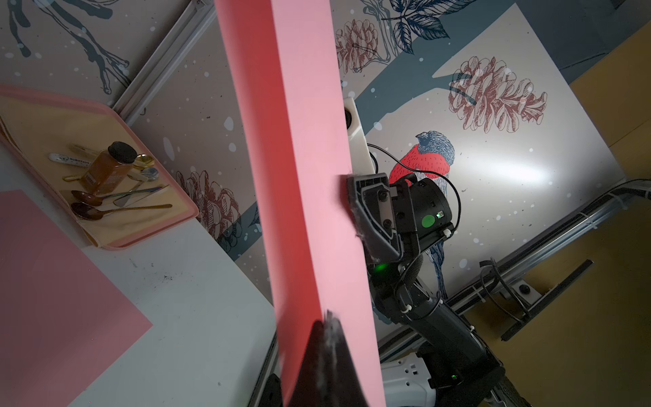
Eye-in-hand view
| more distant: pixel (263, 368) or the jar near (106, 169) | Pixel (263, 368) |
